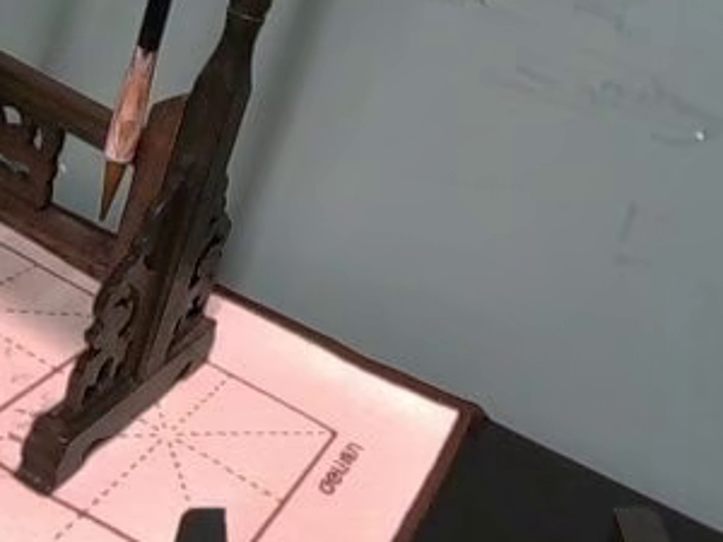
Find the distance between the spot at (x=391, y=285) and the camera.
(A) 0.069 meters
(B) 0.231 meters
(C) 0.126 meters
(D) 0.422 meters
(D) 0.422 meters
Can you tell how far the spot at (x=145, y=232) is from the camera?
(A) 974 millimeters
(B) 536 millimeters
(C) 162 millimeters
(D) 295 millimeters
(D) 295 millimeters
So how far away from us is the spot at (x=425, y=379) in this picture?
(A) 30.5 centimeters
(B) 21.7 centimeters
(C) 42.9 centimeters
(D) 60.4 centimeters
(C) 42.9 centimeters
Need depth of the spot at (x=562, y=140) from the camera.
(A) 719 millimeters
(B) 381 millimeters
(B) 381 millimeters
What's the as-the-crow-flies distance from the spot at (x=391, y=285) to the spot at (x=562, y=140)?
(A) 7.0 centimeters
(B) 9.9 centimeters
(B) 9.9 centimeters
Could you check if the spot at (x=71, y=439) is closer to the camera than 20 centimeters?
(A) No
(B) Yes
(A) No
